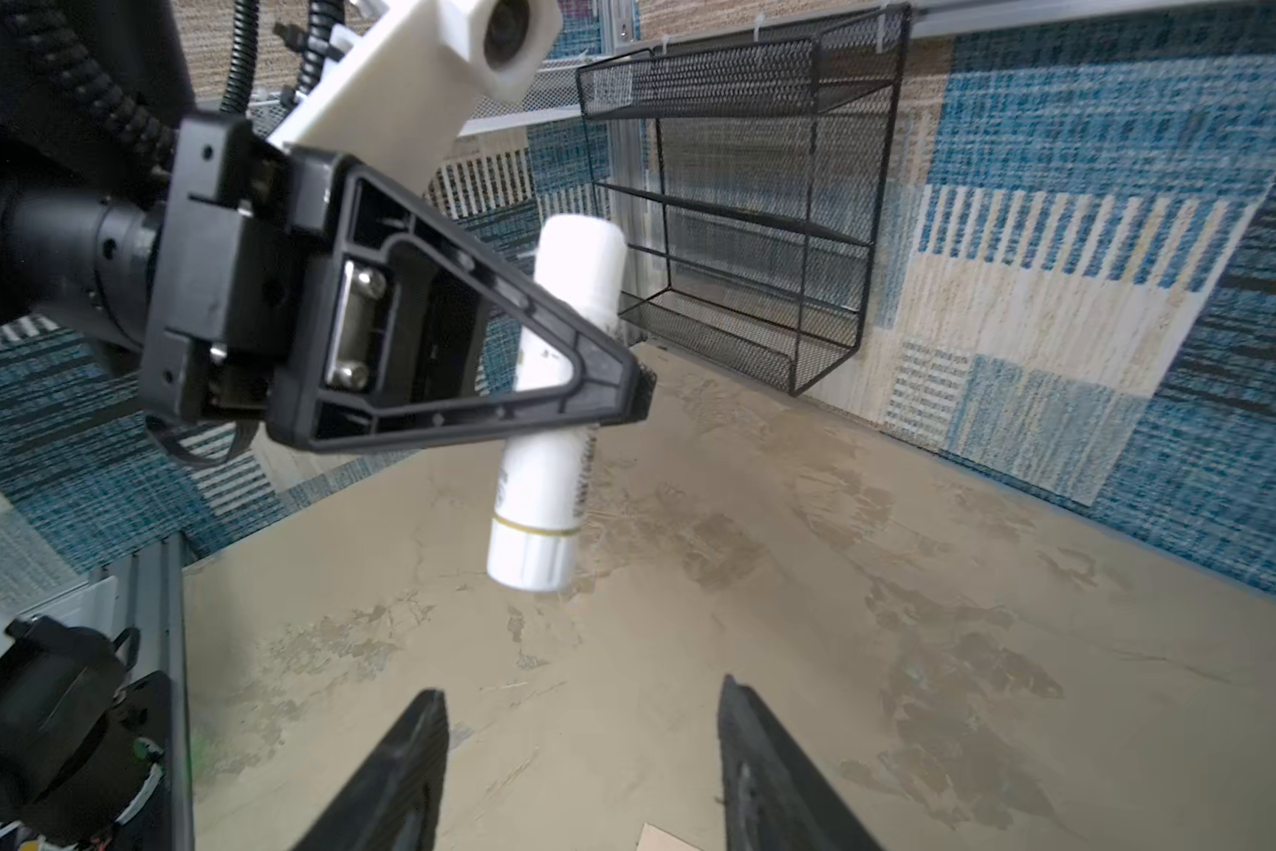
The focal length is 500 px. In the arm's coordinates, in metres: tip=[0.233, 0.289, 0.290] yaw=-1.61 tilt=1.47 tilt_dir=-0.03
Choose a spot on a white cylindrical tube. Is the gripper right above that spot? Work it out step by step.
White cylindrical tube: pixel (539, 499)
Spot straight below the gripper: below the image
Offset right in the image: about -0.009 m
Offset up in the image: about 0.048 m
Image right, in the arm's axes = (cos(yaw), sin(yaw)) = (cos(-1.61), sin(-1.61)) = (-0.039, -0.999)
Image up, in the arm's axes = (-sin(yaw), cos(yaw)) = (0.999, -0.039)
Move = offset right * image right + offset up * image up = -0.009 * (-0.039, -0.999) + 0.048 * (0.999, -0.039) = (0.048, 0.007) m
Goal = tip + move = (0.233, 0.289) + (0.048, 0.007) = (0.281, 0.296) m
Distance to move = sqrt(0.048^2 + 0.007^2) = 0.049 m
Lined up (within 0.02 m)? 0.049 >= 0.02, so no
